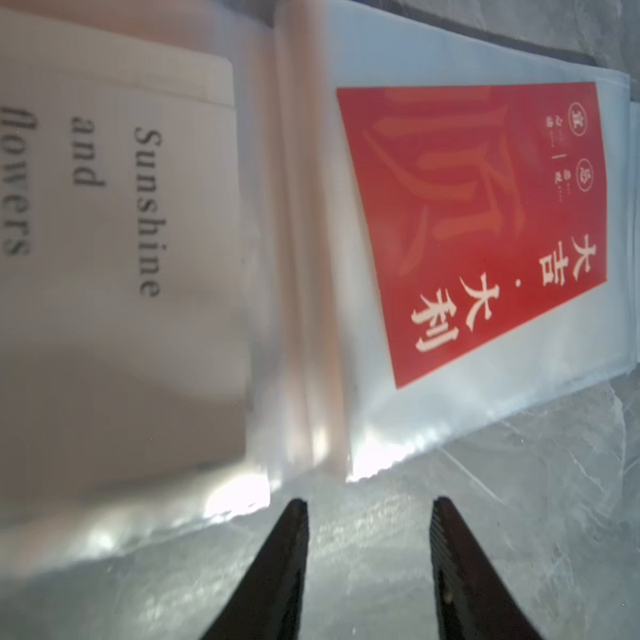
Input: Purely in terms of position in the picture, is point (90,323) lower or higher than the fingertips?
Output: higher
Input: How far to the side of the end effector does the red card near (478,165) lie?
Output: 41mm to the right
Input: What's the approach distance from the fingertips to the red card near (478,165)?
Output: about 87mm
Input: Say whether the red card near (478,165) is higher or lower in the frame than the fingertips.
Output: higher
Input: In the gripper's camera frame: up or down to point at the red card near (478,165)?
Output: up
